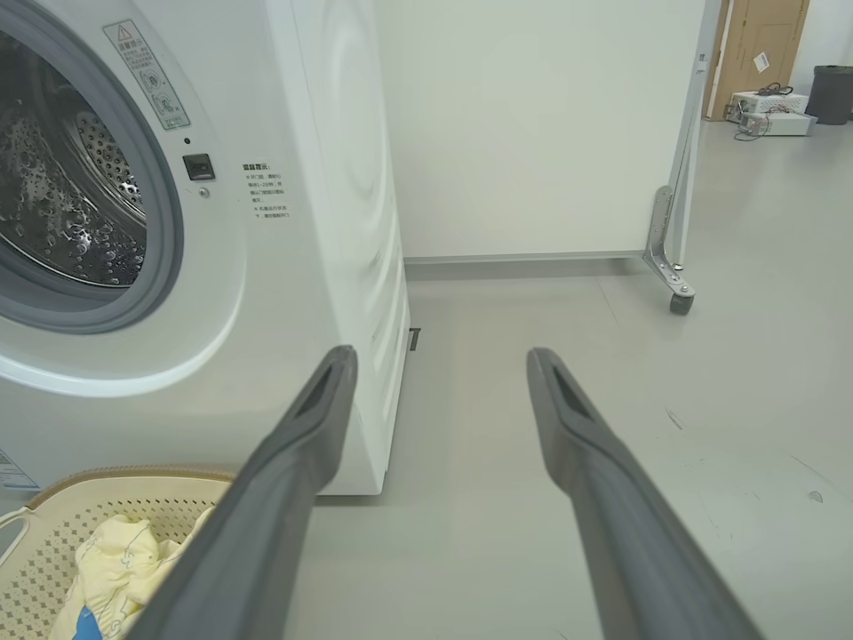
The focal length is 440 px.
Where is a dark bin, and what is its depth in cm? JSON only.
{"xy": [837, 85], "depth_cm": 216.1}
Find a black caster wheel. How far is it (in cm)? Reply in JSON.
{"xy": [683, 300], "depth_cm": 94.3}
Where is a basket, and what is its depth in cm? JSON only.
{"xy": [11, 607], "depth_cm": 44.0}
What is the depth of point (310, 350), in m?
0.457
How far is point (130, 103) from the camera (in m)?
0.347
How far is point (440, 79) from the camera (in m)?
0.858
